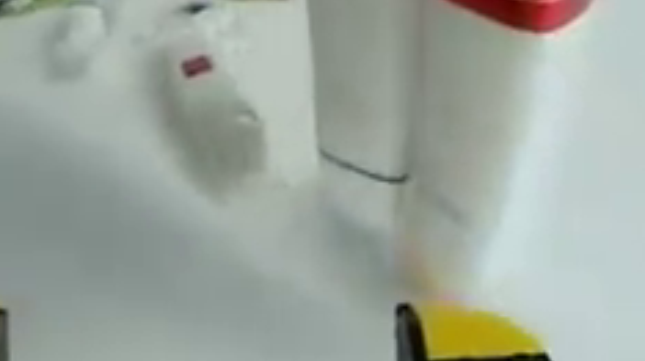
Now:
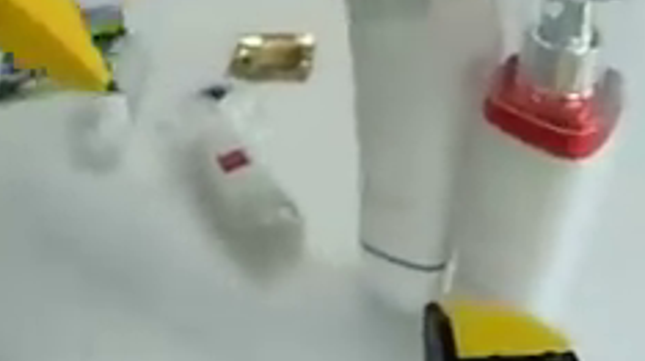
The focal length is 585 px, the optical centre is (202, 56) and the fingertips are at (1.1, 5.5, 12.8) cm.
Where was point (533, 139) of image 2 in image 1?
[489, 9]
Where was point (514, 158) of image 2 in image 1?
[469, 35]
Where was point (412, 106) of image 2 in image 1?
out of view
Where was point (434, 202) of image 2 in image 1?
[393, 103]
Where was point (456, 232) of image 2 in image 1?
[416, 136]
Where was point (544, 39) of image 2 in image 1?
out of view
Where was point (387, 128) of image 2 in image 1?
[339, 14]
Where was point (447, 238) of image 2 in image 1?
[408, 144]
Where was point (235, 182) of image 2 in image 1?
[196, 87]
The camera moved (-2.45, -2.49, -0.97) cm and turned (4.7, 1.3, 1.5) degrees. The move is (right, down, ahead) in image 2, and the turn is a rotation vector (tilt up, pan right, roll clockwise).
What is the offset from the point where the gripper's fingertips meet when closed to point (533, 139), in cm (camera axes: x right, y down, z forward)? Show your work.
In image 1: (489, 9)
Lens distortion: too large to triangulate
Depth by eye ≈ 13.9 cm
Right of the camera ≈ 8.9 cm
Down from the camera ≈ 2.3 cm
From the fingertips = (right, down, depth) − fingertips = (8.9, 2.3, 13.9) − (1.1, 5.5, 12.8) = (7.8, -3.2, 1.1) cm
If I closed now, would that point be between the fingertips? no
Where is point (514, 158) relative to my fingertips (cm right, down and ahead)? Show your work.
In image 1: (469, 35)
Lens distortion: too large to triangulate
Depth by eye ≈ 14.6 cm
Right of the camera ≈ 8.8 cm
Down from the camera ≈ 2.9 cm
From the fingertips = (right, down, depth) − fingertips = (8.8, 2.9, 14.6) − (1.1, 5.5, 12.8) = (7.7, -2.6, 1.8) cm
If I closed now, would that point be between the fingertips? no
